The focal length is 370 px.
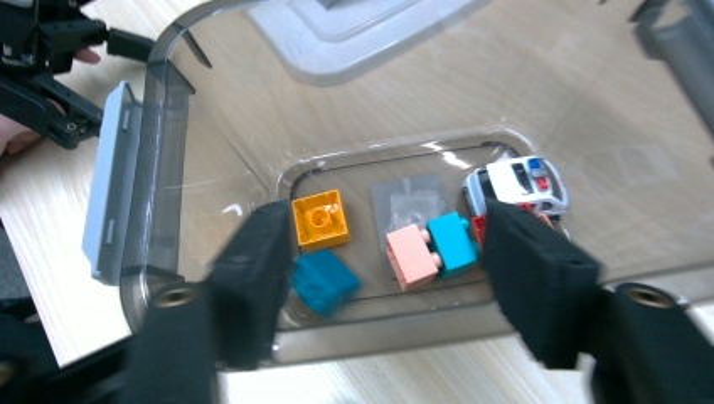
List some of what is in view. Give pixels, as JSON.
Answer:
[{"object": "smoky clear plastic bin", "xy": [170, 137]}]

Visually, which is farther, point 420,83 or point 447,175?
point 420,83

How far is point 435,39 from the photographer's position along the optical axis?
320 mm

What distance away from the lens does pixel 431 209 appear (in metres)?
0.259

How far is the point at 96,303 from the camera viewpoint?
25.3 centimetres

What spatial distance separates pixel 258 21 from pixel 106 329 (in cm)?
22.3

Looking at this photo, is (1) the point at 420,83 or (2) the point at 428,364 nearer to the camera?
(2) the point at 428,364

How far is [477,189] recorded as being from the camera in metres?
0.234

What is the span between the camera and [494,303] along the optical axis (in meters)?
0.107

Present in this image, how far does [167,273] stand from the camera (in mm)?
136

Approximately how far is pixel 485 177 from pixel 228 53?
0.542 ft

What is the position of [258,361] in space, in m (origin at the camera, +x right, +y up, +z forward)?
(-0.021, -0.034, 0.077)

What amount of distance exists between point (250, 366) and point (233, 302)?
0.052ft

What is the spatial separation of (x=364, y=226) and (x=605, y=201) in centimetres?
15.1

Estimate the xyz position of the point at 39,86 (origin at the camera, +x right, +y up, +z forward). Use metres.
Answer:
(-0.214, 0.079, 0.246)

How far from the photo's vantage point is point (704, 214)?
0.506 ft

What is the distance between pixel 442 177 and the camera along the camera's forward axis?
0.881 feet

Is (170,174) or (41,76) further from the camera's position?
(41,76)
